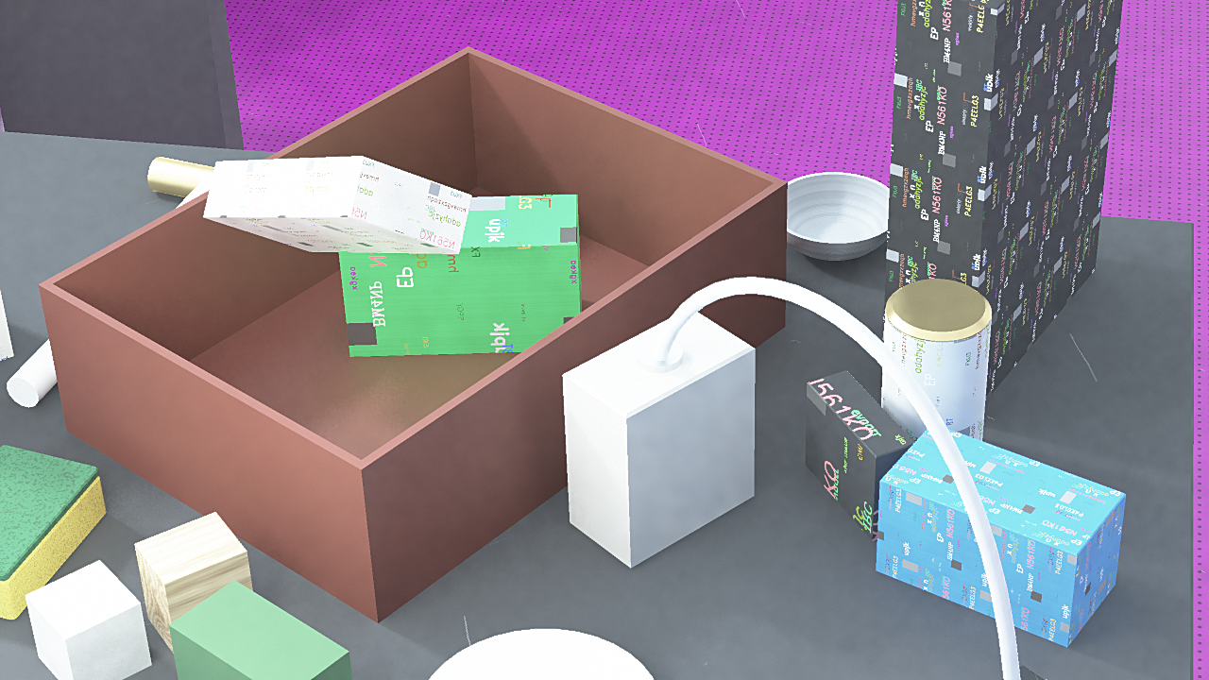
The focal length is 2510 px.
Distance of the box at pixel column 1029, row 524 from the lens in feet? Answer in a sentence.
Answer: Relative to the camera, the box at pixel column 1029, row 524 sits at a depth of 4.8 feet.
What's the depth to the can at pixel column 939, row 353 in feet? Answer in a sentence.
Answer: The distance between the lens and the can at pixel column 939, row 353 is 5.1 feet.
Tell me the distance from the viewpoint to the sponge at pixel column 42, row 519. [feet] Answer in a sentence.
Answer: Looking through the camera, the sponge at pixel column 42, row 519 is about 5.1 feet away.
